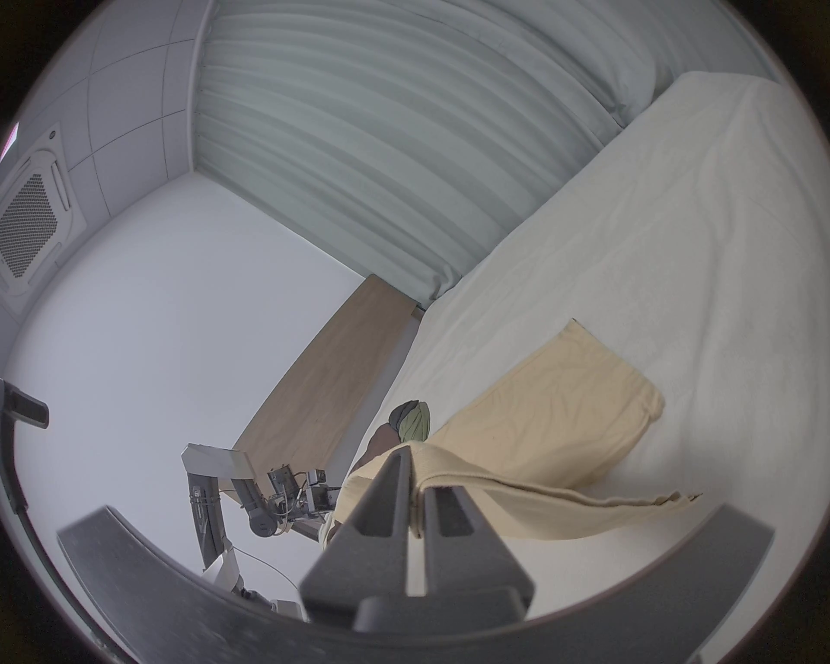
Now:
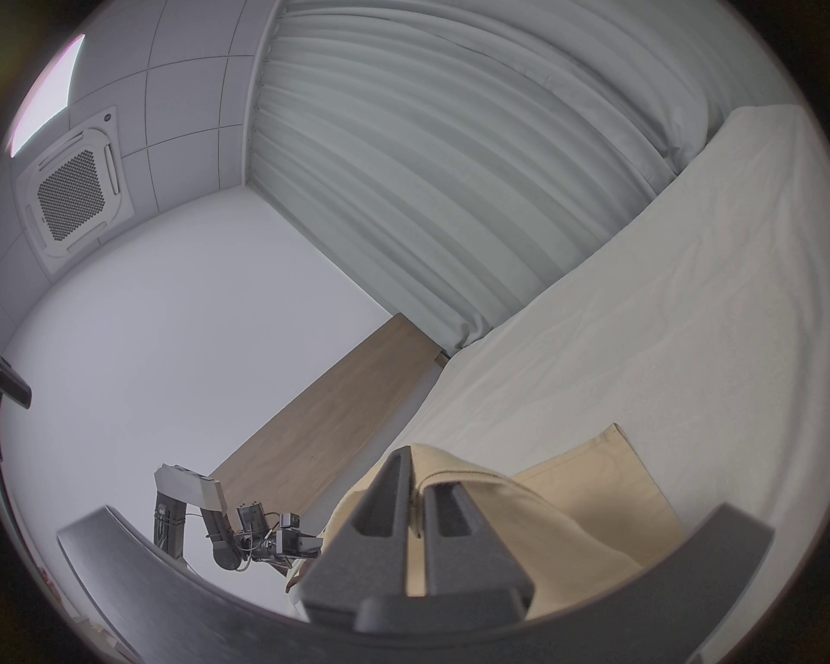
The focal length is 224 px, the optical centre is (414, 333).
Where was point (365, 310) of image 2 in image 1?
[338, 276]
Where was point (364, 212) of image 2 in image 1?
[326, 180]
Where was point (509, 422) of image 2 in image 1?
[492, 341]
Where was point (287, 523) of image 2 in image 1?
[314, 480]
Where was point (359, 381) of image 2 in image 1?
[346, 342]
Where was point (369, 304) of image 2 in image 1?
[341, 270]
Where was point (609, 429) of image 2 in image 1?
[569, 322]
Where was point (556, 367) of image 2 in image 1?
[523, 294]
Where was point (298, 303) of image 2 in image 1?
[272, 279]
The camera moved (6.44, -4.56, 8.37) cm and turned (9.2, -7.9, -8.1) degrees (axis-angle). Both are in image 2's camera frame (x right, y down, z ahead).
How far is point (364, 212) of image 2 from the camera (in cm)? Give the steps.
Same point in image 1: (326, 180)
Lens distortion: too large to triangulate
Depth by eye ≈ 119.7 cm
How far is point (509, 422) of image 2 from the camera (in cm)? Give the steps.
Same point in image 1: (492, 341)
Lens distortion: too large to triangulate
Depth by eye ≈ 44.2 cm
